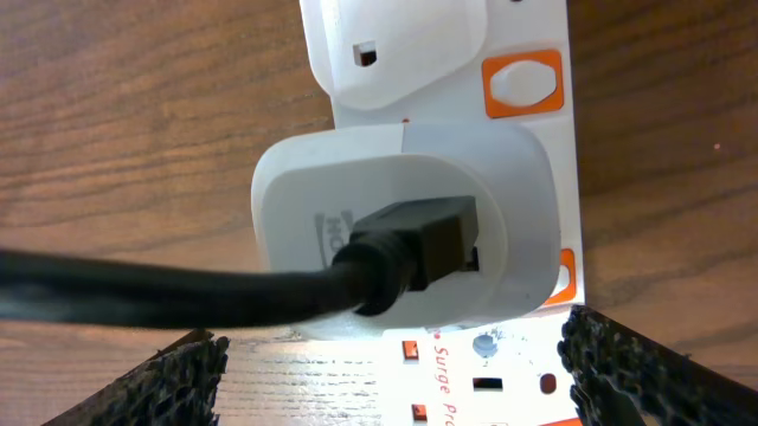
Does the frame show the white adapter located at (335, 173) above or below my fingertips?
The white adapter located at (335, 173) appears above the fingertips in the frame.
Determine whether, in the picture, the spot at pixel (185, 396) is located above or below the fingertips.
In the picture, the spot at pixel (185, 396) is below the fingertips.
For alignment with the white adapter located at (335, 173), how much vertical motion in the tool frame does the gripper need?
Go 0.046 metres up.
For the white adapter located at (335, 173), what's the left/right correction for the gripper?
0.008 metres left, roughly.
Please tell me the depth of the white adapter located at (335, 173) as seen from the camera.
It's 0.078 metres away.
